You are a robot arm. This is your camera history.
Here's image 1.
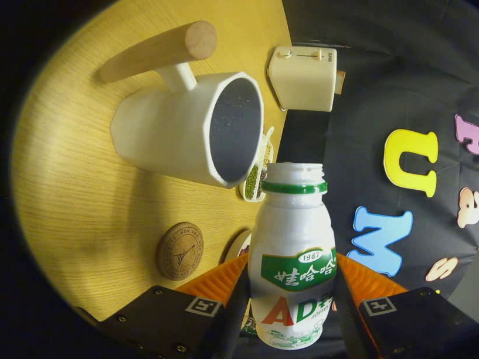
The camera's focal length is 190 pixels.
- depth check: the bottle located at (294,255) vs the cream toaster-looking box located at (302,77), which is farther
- the cream toaster-looking box
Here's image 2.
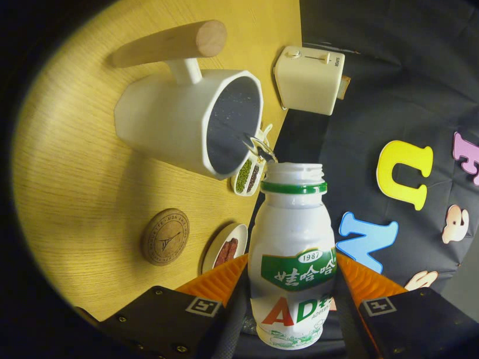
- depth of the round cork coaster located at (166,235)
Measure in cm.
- 21.9 centimetres
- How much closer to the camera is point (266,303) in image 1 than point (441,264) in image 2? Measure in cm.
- 32.9 centimetres
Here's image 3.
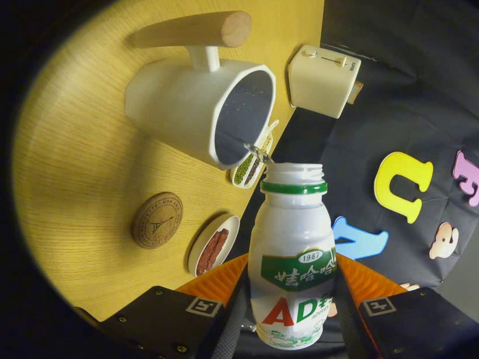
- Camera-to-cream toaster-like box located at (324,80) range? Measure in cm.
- 32.8 centimetres
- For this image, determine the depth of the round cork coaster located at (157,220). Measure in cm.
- 22.3 centimetres
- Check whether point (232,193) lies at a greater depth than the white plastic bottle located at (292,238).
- yes
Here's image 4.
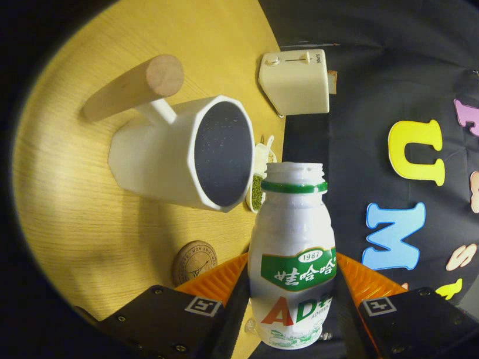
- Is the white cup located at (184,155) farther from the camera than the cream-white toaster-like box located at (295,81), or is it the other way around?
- the cream-white toaster-like box
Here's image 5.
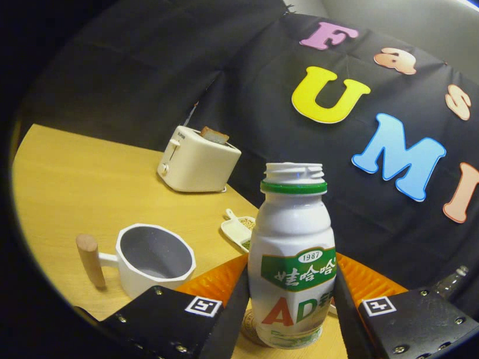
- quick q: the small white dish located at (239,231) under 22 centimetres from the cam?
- no
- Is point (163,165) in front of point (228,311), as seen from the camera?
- no
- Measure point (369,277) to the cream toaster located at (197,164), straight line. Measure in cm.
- 43.2 centimetres
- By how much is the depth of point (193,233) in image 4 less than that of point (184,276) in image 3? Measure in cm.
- 12.2 centimetres
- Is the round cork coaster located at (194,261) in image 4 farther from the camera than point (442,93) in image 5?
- no
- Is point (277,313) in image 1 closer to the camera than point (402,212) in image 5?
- yes
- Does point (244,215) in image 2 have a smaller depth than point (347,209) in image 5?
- yes
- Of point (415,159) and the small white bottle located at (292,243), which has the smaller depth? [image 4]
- the small white bottle located at (292,243)
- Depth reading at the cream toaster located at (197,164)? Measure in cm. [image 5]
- 46.0 centimetres
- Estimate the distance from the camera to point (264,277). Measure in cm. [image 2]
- 9.5 centimetres
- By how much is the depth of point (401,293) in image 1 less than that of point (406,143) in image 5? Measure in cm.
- 43.3 centimetres
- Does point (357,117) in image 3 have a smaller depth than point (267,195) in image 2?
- no
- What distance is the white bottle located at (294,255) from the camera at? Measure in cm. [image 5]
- 8.6 centimetres
